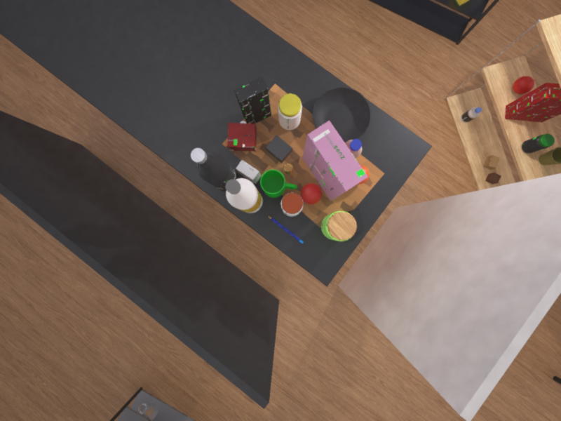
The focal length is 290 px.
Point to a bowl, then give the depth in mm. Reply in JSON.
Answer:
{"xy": [343, 112], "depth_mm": 910}

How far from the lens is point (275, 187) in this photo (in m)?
0.897

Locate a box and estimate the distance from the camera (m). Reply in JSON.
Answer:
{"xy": [248, 171], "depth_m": 0.835}

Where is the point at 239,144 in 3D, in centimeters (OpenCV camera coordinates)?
(-12.4, -19.8, 86.9)

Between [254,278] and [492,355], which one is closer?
[492,355]

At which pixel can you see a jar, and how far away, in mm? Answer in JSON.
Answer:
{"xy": [292, 204], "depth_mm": 796}

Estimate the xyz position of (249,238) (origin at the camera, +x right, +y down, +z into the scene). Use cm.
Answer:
(-18.0, 16.7, 169.5)

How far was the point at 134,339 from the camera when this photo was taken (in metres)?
1.667

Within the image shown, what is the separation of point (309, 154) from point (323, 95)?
0.237 metres

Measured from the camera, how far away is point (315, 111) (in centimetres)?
89.0

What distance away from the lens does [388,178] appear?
0.897 meters

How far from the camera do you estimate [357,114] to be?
90.5 centimetres

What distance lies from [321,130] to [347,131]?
0.857 ft

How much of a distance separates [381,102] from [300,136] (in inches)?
42.27

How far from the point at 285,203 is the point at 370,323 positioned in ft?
3.908

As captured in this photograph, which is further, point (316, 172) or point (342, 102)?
point (342, 102)

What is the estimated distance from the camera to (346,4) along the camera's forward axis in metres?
1.783

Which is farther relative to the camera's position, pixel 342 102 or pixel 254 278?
pixel 254 278

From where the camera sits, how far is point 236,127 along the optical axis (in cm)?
87.3

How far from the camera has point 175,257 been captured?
1.115 m
